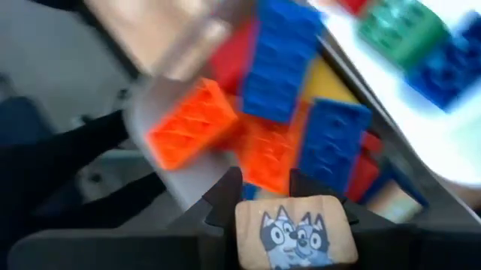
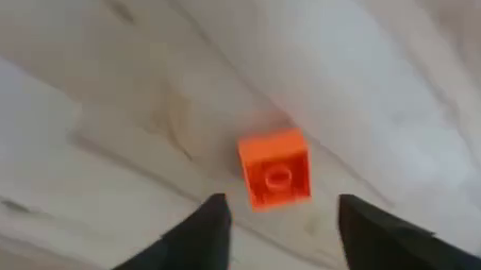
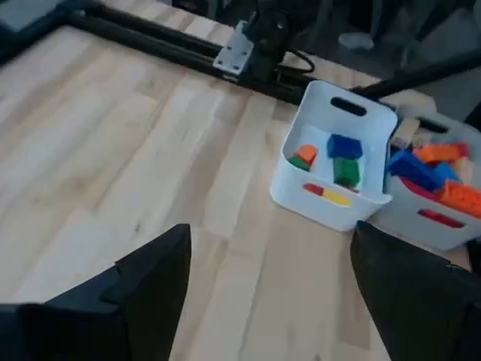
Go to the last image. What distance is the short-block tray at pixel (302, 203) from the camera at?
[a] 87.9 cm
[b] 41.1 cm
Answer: b
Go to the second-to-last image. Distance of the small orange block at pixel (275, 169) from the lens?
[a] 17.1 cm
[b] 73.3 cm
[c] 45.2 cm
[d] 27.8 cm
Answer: a
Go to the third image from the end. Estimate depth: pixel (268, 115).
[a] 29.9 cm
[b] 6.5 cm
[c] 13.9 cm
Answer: c
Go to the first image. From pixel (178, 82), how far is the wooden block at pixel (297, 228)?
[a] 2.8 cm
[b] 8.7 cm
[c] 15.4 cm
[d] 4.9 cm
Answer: c
